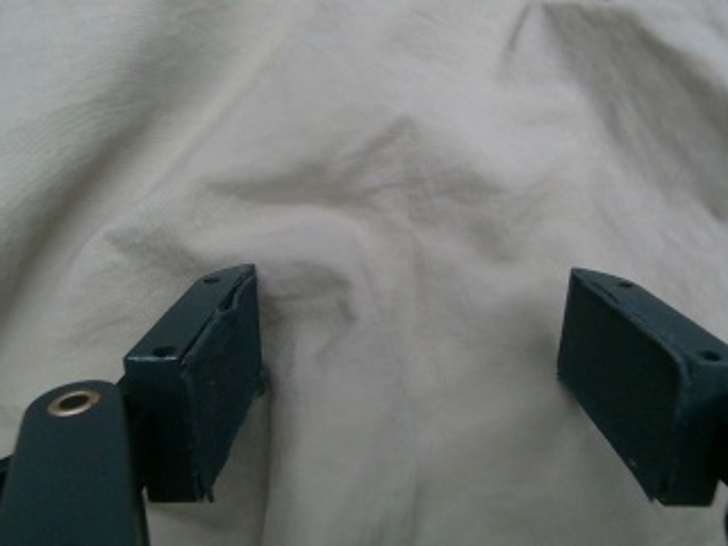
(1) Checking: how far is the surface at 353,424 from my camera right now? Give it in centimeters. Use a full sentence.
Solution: The z-distance from the camera to the surface at 353,424 is 9.4 centimeters.
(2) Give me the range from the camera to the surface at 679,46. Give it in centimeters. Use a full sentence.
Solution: The distance from the camera to the surface at 679,46 is 12.5 centimeters.
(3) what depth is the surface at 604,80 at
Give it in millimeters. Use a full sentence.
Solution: From the lens, the surface at 604,80 is about 134 millimeters away.
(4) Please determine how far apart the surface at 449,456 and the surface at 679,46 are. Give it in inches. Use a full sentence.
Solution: The estimated distance from the surface at 679,46 to the surface at 449,456 is 4.6 inches.
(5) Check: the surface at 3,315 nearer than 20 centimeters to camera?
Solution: yep
